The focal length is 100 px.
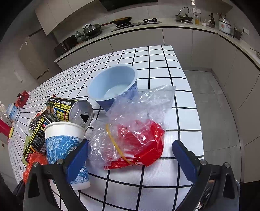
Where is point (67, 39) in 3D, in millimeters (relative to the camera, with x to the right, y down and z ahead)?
(-1229, -1392, 1244)

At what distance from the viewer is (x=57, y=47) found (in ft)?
4.263

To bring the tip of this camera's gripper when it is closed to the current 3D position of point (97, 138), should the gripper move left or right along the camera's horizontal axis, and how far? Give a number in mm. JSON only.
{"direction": "left", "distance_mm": 38}

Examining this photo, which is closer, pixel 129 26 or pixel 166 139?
pixel 166 139

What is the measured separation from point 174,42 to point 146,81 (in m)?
1.365

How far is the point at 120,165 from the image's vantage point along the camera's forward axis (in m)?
0.093

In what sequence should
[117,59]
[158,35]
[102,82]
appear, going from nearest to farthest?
1. [102,82]
2. [117,59]
3. [158,35]

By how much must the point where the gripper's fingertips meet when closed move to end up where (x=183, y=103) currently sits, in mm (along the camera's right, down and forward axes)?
(85, -51, 19)

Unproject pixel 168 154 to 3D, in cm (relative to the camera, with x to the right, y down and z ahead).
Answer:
(4.8, 5.3, 11.4)

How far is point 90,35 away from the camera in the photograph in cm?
125.4

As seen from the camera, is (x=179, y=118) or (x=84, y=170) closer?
(x=84, y=170)

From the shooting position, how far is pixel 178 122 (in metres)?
0.132

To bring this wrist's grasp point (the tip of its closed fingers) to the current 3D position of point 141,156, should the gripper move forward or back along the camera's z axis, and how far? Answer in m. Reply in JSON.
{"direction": "back", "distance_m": 0.040}

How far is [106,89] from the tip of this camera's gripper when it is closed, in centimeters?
10.8

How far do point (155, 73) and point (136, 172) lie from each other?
7.64 inches

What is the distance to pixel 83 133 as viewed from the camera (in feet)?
0.405

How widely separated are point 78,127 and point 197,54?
1.704 metres

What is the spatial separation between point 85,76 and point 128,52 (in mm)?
165

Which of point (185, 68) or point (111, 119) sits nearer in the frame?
point (111, 119)

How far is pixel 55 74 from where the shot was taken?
161.8 centimetres

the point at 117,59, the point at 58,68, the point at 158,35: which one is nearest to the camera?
the point at 117,59

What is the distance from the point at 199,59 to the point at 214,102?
0.729m

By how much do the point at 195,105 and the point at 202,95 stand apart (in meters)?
1.291

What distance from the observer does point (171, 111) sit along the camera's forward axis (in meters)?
0.145

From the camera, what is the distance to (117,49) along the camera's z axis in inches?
50.16

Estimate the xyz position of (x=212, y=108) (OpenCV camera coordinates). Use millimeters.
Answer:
(1013, -45, 949)

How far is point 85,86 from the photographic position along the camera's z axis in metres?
0.247
